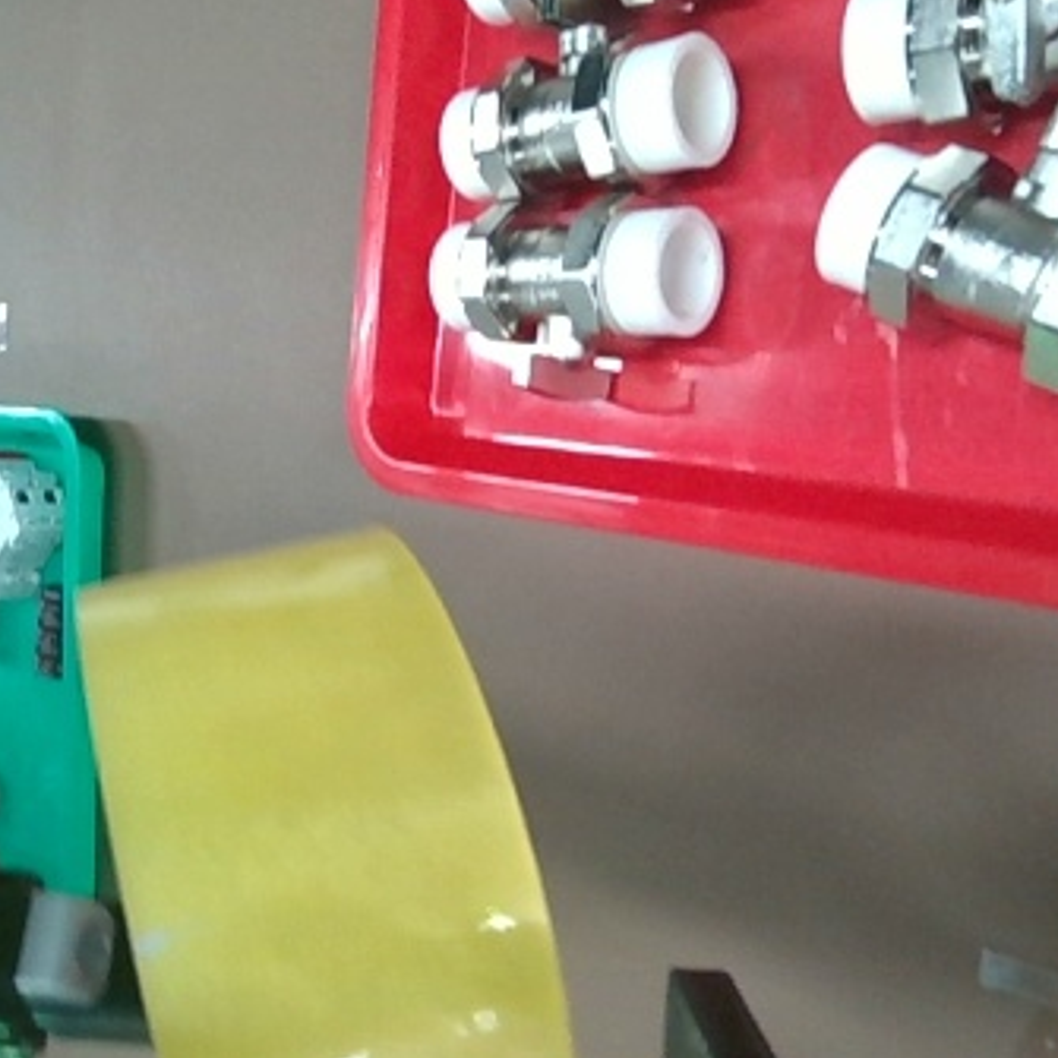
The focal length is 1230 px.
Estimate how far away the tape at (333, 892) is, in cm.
16.6
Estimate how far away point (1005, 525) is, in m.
0.342
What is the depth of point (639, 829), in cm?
44.9
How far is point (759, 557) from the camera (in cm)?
41.0
